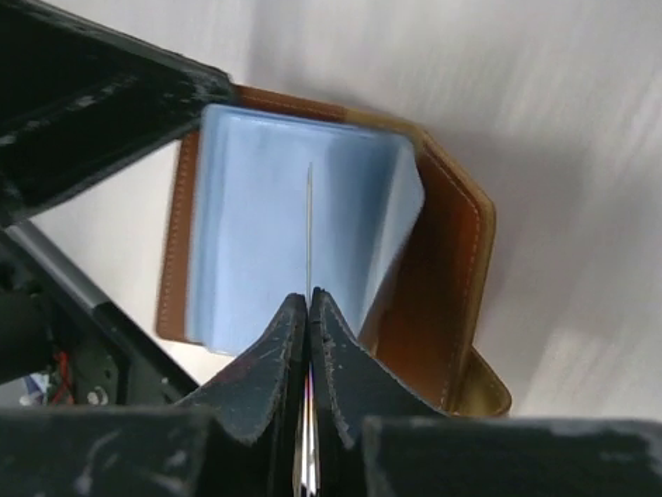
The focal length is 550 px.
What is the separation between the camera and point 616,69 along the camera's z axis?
0.146 meters

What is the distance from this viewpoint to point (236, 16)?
9.10 inches

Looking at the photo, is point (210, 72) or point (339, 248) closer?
point (339, 248)

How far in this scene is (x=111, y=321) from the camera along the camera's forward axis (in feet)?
1.160

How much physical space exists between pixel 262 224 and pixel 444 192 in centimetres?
5.8

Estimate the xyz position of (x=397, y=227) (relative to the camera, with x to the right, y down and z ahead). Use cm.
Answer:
(1.9, -0.6, 16.1)

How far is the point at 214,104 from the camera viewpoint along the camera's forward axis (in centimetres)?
19.0

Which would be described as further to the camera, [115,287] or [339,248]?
[115,287]

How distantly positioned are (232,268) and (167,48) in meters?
0.142

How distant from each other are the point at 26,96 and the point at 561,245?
0.164 meters

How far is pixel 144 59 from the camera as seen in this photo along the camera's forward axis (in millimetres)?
173

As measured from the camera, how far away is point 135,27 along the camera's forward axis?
278 millimetres

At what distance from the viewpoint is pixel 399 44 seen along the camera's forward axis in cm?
18.5

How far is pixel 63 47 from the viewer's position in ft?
0.520

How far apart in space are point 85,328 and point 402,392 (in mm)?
329

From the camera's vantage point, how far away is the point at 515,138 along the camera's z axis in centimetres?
16.7

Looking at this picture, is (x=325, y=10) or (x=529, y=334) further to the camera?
(x=325, y=10)

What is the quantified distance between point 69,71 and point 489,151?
0.131 metres

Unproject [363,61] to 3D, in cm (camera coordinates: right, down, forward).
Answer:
(1.2, -6.7, 19.6)

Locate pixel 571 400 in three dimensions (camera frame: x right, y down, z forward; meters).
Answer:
(0.075, 0.047, 0.174)

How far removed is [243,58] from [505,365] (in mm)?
161

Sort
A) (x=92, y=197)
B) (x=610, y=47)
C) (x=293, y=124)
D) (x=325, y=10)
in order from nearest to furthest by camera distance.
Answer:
(x=610, y=47), (x=293, y=124), (x=325, y=10), (x=92, y=197)

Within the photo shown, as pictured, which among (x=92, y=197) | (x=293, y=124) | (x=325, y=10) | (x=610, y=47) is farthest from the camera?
(x=92, y=197)
